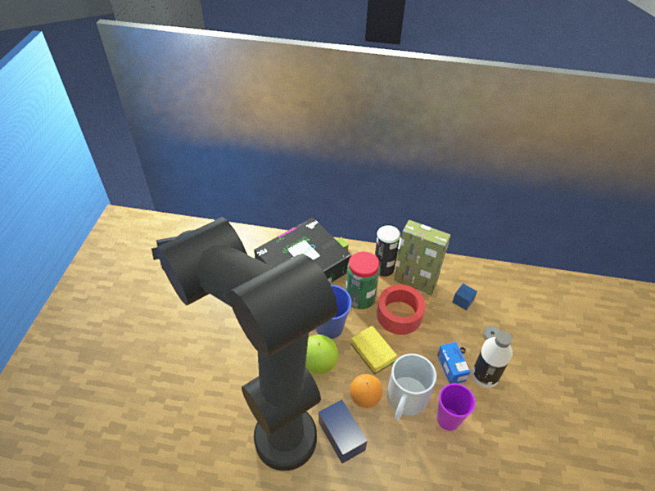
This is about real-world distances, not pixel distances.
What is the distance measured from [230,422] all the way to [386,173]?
80.4 centimetres

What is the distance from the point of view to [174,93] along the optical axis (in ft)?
4.78

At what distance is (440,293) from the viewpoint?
51.25 inches

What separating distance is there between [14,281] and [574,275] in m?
1.29

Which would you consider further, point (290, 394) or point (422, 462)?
point (422, 462)

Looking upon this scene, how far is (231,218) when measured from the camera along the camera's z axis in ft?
5.89

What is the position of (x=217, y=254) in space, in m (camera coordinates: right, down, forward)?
(-0.146, 0.013, 0.718)

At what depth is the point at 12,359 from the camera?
1166 mm

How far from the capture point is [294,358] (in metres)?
0.72

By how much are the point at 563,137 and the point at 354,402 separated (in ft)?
2.73

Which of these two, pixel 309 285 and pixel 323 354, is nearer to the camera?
pixel 309 285

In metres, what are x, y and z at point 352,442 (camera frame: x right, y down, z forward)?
(0.047, 0.368, 1.011)

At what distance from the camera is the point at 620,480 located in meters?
1.02

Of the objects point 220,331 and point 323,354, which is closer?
point 323,354

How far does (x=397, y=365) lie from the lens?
109.0cm

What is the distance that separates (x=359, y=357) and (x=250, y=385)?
1.186ft

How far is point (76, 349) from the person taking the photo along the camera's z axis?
118.6 cm

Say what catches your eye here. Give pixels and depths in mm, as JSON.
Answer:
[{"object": "bottle", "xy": [493, 360], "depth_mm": 1063}, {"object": "mug", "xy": [411, 380], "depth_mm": 1146}, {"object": "can", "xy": [387, 249], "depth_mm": 1249}, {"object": "cup", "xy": [454, 404], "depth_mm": 1090}]
